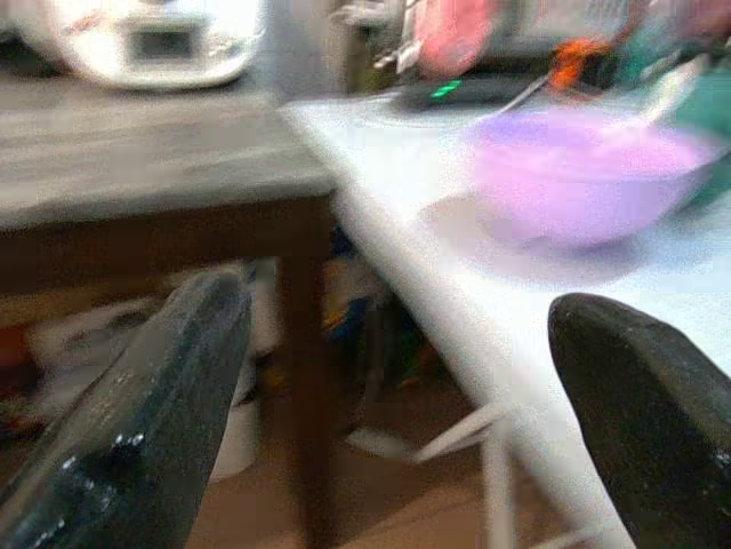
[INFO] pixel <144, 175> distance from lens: 0.41 metres.
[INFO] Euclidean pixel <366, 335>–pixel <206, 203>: 0.63 metres.
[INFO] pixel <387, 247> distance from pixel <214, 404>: 0.28 metres.
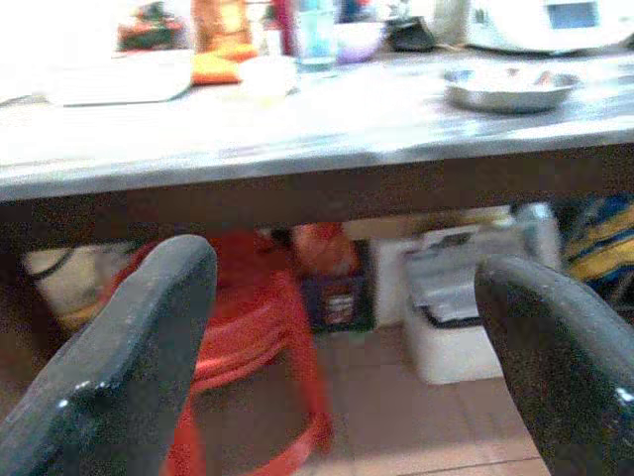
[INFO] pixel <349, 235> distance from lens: 1.01 metres.
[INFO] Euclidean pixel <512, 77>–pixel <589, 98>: 0.09 metres.
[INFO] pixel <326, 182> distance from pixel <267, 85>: 0.24 metres.
